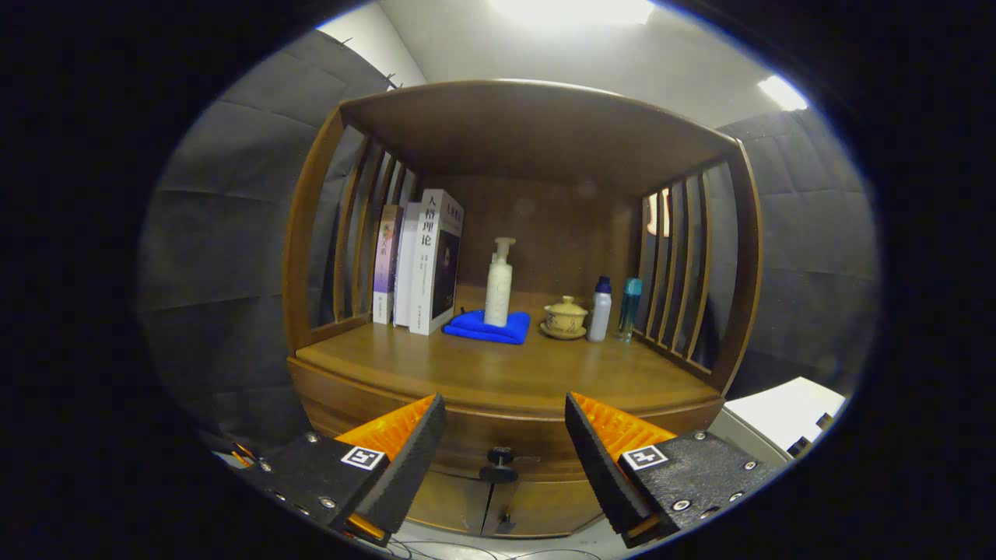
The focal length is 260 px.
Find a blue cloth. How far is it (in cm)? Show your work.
Pixel: (468, 327)
Edge pixels: (449, 324), (528, 328)
Size in the image = √((528 - 449)² + (328 - 324)²) = 79 px
Actual size ≈ 13.5 cm
Depth = focal length · actual size / size in the image = 260 · 13.5 / 79 = 44.4 cm
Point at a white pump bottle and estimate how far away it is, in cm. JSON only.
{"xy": [499, 271], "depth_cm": 44.7}
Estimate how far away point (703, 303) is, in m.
0.287
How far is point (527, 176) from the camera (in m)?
0.494
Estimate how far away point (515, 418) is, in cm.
20.4
